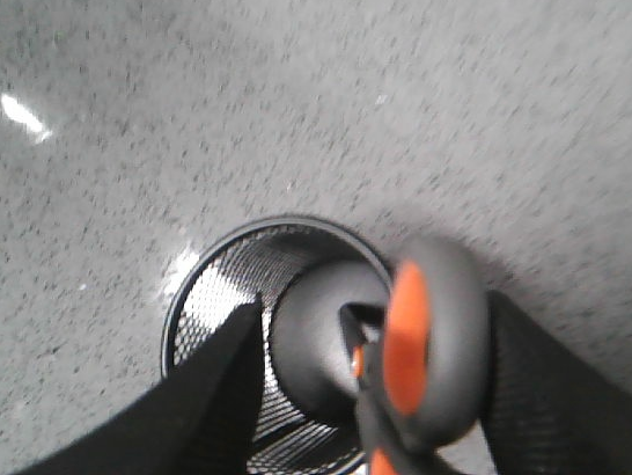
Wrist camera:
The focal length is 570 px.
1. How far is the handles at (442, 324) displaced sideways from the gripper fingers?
right 1.2 cm
